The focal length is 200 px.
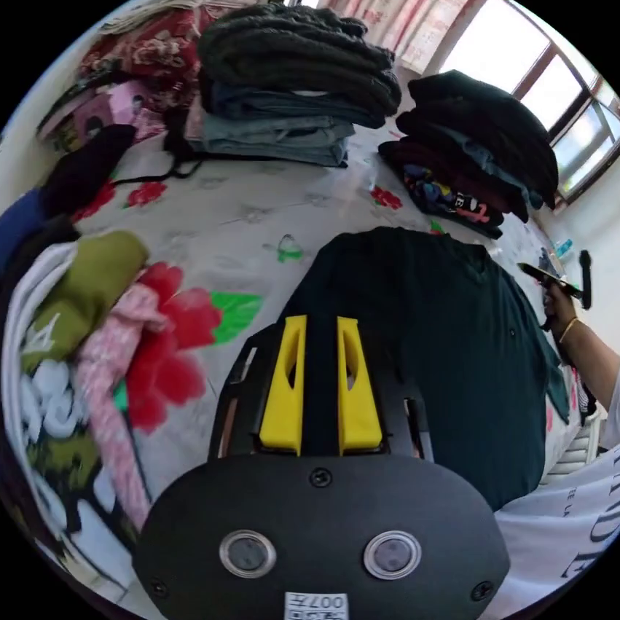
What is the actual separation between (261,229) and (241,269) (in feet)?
0.263

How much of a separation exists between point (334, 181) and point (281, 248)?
9.22 inches

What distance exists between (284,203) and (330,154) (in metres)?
0.194

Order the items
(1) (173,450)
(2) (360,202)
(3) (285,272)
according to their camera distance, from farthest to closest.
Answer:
(2) (360,202) > (3) (285,272) > (1) (173,450)

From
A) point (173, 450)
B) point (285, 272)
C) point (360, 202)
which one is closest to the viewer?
point (173, 450)

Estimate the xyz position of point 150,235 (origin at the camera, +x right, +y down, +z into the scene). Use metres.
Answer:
(-0.256, -0.120, 0.261)

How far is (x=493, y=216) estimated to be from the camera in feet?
1.377

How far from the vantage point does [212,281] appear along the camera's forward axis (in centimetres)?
25.4

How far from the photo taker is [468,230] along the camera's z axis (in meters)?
0.478

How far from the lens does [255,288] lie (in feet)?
0.864

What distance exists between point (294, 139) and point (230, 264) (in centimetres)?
30.0

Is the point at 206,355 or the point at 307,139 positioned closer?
the point at 206,355

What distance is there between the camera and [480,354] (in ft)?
0.952

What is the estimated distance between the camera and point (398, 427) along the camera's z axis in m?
0.061

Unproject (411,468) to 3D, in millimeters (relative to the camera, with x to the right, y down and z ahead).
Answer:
(28, 45, 43)

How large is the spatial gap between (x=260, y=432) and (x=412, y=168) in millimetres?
613

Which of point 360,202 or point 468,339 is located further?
point 360,202

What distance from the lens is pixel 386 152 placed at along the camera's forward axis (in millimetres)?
495

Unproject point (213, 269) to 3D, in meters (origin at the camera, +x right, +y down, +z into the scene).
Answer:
(-0.131, -0.056, 0.261)

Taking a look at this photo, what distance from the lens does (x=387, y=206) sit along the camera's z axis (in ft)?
1.335

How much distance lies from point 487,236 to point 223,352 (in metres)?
0.803

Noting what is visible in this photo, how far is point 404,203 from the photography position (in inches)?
17.06

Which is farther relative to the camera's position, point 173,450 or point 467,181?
point 467,181
